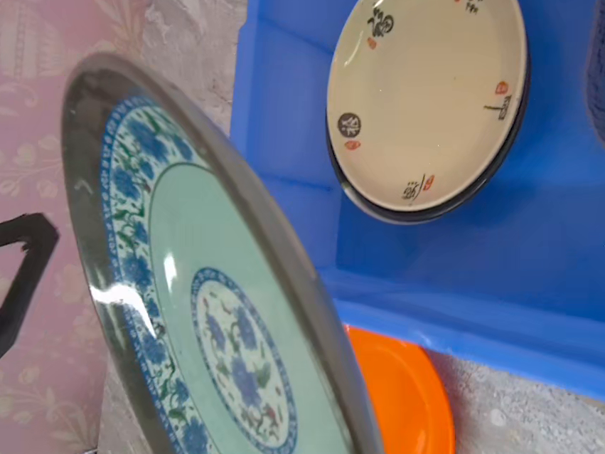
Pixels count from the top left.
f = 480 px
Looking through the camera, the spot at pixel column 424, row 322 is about 8.7 inches away.
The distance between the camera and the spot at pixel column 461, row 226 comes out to 12.0 inches.
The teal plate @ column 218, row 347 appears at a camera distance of 5.9 inches.
